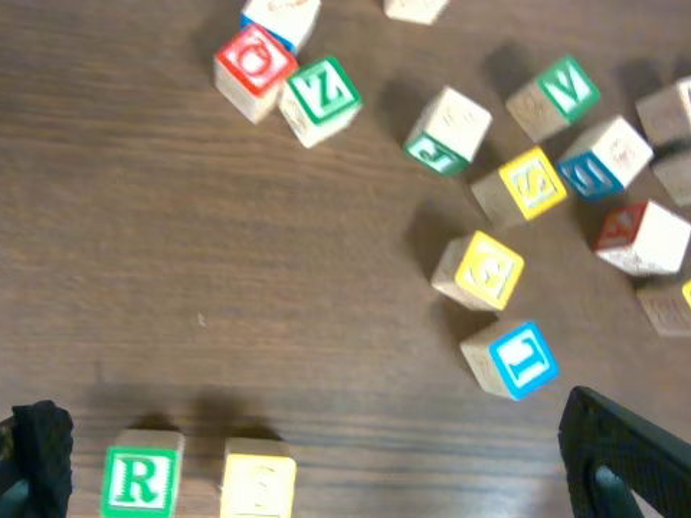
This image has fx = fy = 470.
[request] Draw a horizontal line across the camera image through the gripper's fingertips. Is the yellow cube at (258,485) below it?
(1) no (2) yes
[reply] 2
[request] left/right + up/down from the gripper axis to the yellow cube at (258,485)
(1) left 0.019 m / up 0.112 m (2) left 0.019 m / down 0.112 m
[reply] 2
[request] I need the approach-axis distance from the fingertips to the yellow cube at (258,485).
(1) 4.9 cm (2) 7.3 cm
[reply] 2
